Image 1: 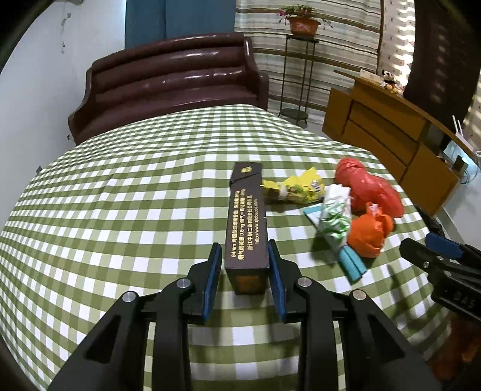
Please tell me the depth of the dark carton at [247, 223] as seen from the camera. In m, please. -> 0.107m
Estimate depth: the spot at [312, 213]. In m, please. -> 0.180m
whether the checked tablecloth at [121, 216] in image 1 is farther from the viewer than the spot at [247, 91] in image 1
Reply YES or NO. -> NO
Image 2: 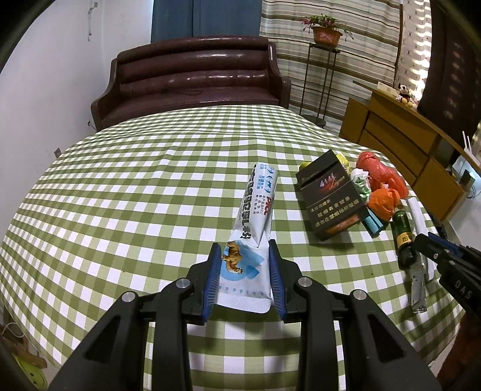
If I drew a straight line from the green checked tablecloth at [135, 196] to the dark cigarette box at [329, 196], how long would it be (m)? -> 0.219m
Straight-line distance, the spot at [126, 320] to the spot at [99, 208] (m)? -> 0.197m
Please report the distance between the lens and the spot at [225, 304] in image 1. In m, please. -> 0.120m
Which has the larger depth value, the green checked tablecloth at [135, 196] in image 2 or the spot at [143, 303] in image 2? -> The green checked tablecloth at [135, 196] in image 2
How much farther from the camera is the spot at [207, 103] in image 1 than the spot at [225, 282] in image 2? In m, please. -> 1.226m
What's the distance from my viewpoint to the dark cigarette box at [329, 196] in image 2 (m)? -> 0.164m
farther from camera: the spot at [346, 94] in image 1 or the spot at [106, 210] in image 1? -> The spot at [346, 94] in image 1
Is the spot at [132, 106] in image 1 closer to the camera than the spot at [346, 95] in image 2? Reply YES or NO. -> YES
